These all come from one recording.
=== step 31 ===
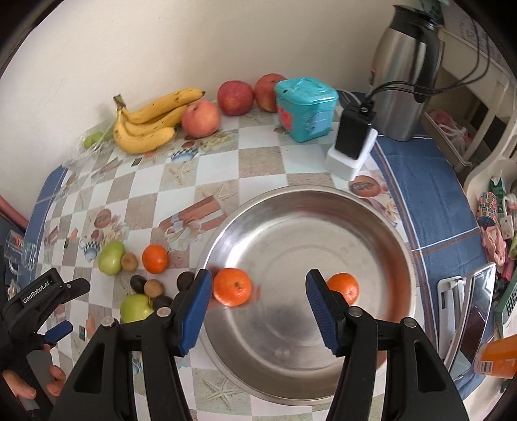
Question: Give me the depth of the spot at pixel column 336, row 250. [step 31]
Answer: 0.218m

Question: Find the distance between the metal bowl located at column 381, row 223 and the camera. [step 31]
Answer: 0.193m

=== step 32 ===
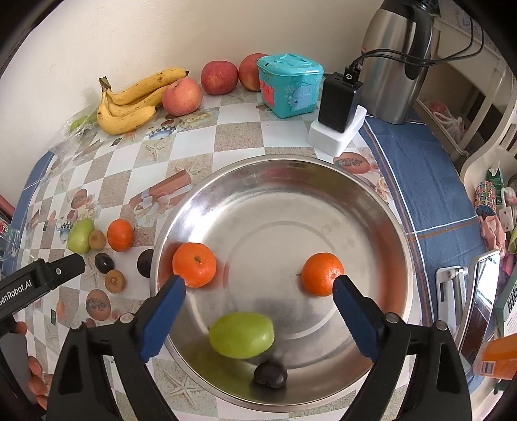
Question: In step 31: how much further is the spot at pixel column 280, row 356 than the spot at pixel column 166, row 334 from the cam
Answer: 0.111m

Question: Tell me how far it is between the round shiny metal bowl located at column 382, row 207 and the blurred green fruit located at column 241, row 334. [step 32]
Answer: 0.166m

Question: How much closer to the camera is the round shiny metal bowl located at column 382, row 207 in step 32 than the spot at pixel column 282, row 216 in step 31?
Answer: 0.071m

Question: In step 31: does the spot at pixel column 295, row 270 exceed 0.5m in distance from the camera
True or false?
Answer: false

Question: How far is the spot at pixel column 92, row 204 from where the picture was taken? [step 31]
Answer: 0.305m

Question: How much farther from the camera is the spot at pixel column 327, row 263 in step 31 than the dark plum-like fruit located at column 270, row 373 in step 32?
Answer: 0.091m

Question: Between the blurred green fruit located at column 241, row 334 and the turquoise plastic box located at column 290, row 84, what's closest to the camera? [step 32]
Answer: the blurred green fruit

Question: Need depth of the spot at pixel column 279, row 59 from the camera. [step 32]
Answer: 0.207m

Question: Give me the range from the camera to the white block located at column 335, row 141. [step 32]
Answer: 0.216m

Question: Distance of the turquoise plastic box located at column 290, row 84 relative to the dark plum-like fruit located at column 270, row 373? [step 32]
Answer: 0.317m

